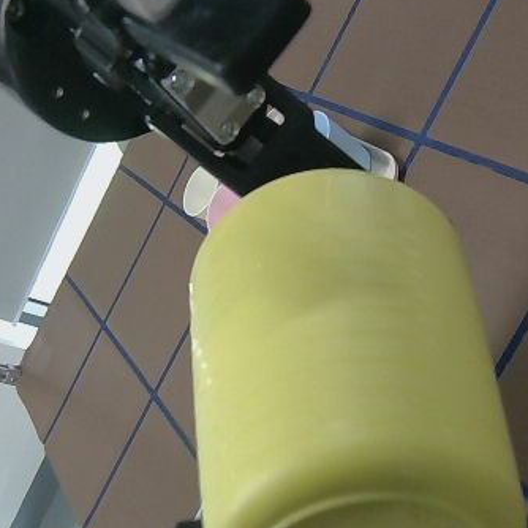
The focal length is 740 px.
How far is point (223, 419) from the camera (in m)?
0.139
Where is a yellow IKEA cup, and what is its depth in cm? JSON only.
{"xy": [365, 509], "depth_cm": 12.2}
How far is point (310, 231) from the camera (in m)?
0.158
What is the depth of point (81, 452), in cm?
118.3
